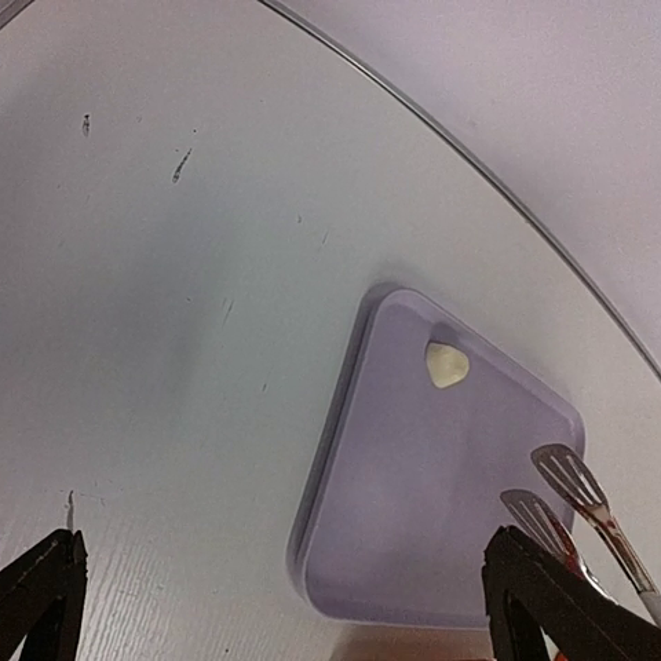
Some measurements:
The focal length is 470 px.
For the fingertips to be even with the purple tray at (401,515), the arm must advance 142 mm.
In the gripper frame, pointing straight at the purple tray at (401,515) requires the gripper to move down.
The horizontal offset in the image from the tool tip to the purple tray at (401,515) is 76 mm to the right.
